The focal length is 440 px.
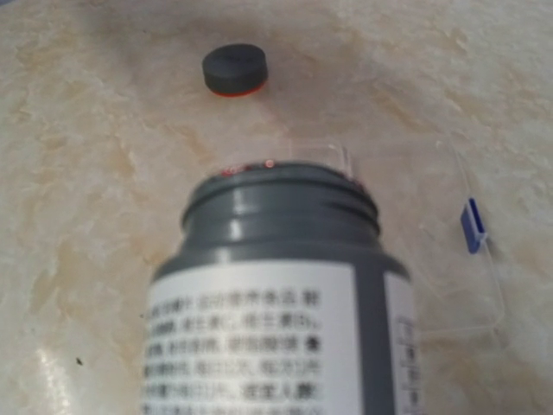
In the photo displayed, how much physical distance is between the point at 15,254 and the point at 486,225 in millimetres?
290

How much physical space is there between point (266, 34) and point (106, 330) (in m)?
0.300

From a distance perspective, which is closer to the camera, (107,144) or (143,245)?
(143,245)

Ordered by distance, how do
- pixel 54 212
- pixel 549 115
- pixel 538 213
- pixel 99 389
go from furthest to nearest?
pixel 549 115 → pixel 54 212 → pixel 538 213 → pixel 99 389

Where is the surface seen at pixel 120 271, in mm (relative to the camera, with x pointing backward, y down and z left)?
(-244, 36, 87)

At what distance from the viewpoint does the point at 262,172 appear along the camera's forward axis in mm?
77

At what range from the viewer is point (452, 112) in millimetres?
308

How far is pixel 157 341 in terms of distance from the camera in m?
0.071

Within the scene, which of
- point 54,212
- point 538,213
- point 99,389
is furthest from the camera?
point 54,212

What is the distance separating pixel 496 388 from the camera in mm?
185

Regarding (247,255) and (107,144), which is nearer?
(247,255)

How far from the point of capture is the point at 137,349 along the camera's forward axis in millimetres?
213

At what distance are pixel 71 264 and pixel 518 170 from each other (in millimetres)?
289

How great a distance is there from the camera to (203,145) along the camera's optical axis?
0.305 m

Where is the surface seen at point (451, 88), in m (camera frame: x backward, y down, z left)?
(-0.327, -0.094, -0.141)

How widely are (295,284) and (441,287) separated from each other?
7.20 inches

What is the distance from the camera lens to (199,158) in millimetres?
297

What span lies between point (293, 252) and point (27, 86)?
0.417 metres

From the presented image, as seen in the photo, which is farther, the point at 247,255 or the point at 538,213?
the point at 538,213

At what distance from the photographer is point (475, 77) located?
335mm

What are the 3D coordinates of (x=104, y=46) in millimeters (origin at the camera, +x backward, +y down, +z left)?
(-414, -163, 169)

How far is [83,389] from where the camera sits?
200 mm
